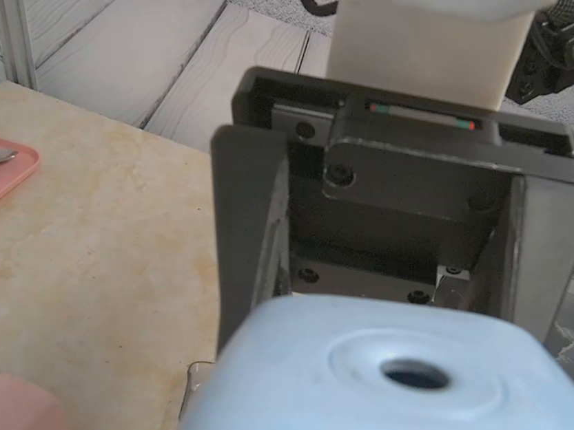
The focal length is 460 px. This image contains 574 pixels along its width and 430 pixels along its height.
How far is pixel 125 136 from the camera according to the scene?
2.519 ft

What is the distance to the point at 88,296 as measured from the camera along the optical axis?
497 millimetres

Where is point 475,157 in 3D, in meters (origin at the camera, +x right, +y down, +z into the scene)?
(0.049, -0.013, 0.117)

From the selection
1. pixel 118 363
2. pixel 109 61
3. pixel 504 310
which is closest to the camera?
pixel 504 310

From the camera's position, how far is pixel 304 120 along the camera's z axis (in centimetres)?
13.8

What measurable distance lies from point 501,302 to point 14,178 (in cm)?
63.4

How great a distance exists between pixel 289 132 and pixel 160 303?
407 mm

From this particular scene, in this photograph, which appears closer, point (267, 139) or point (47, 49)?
point (267, 139)

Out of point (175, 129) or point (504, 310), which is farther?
point (175, 129)

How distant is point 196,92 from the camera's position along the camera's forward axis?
769 millimetres

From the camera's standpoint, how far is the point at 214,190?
0.12 m

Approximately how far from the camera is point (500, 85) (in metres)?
0.13

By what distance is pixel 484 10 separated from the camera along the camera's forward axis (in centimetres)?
8.7

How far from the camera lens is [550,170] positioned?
0.12 metres

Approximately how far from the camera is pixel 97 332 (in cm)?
46.3

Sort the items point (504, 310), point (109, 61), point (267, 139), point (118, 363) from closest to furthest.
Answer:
point (504, 310) → point (267, 139) → point (118, 363) → point (109, 61)

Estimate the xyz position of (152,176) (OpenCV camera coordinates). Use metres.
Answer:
(-0.187, -0.046, 0.698)

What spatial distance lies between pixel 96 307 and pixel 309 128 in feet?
1.37

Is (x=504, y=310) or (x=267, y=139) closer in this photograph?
(x=504, y=310)

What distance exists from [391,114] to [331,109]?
18 mm

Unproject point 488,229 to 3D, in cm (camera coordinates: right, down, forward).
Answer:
(5.8, 0.4, 12.8)

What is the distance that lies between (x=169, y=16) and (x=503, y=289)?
725mm
